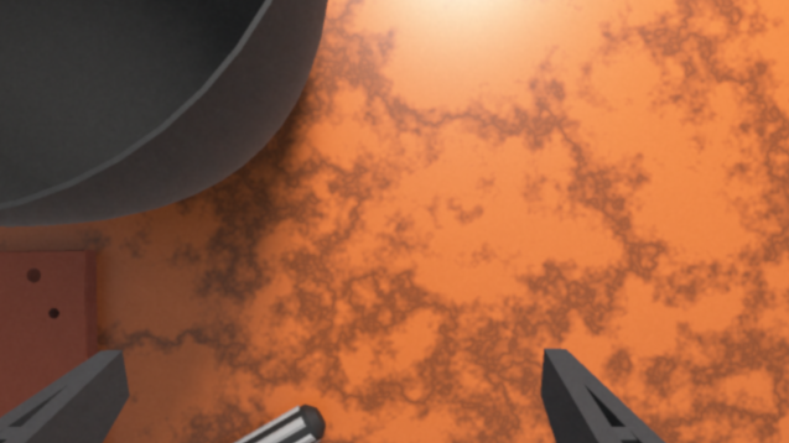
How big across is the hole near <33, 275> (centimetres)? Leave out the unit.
0.6
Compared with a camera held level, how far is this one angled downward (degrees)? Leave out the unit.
86
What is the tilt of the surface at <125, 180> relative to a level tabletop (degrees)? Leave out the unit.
89
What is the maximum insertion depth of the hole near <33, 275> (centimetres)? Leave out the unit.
0.3
